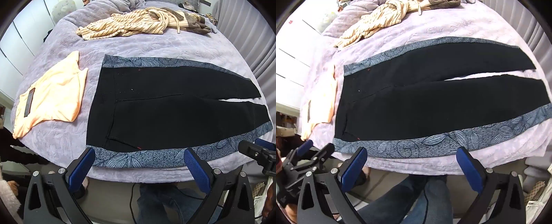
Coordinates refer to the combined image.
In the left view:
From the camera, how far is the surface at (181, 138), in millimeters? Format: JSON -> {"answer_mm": 223}
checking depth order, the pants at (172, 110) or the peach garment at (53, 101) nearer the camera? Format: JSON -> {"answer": "pants"}
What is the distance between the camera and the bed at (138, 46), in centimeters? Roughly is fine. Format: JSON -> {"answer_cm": 37}
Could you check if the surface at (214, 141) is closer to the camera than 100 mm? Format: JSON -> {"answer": false}
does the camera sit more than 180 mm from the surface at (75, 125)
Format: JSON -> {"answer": true}
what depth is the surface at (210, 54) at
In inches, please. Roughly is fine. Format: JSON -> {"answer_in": 13}
